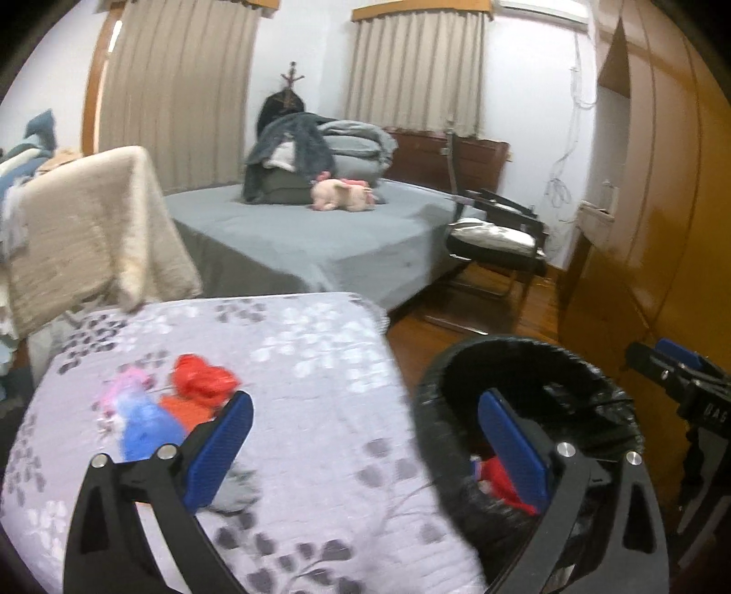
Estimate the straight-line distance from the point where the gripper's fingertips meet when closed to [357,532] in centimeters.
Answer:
15.4

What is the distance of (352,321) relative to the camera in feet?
1.399

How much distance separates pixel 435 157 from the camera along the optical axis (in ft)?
7.188

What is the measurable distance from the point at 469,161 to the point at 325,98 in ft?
6.097

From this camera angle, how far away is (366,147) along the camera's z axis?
4.305 feet

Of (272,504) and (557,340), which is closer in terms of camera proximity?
(272,504)

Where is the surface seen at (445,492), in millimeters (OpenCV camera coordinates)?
(70, 159, 202)

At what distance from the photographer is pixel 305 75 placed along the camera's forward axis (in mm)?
2253

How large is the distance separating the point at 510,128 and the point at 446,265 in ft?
5.005

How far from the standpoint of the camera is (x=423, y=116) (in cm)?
206.2

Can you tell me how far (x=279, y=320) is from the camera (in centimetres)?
41.5

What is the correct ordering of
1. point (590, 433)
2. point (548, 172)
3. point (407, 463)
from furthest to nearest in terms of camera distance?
point (548, 172), point (590, 433), point (407, 463)

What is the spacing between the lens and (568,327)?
1.218 meters

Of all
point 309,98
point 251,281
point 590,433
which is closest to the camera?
point 590,433

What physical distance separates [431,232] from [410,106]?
1.737 meters

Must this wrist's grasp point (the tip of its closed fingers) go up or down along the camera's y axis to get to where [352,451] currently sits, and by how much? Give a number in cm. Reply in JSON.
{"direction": "down", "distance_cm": 10.1}

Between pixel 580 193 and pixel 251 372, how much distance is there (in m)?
2.537

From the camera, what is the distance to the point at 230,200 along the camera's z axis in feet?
4.592

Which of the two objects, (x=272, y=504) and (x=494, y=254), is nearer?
(x=272, y=504)

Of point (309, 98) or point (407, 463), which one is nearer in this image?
point (407, 463)

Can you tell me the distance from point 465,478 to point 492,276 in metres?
2.027

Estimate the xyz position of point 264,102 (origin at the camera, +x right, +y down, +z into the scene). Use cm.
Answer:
(-103.2, -213.8, 213.1)

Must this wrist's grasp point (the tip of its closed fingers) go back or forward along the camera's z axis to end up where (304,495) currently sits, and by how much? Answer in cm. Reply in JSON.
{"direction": "forward", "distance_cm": 7.2}

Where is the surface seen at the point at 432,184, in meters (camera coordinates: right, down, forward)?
(0.607, -1.145, 2.302)

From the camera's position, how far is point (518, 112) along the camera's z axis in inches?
64.77

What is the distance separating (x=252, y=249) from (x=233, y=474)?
0.734 meters

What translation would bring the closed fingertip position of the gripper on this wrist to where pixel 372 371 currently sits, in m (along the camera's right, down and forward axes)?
(0.009, 0.039, 0.210)
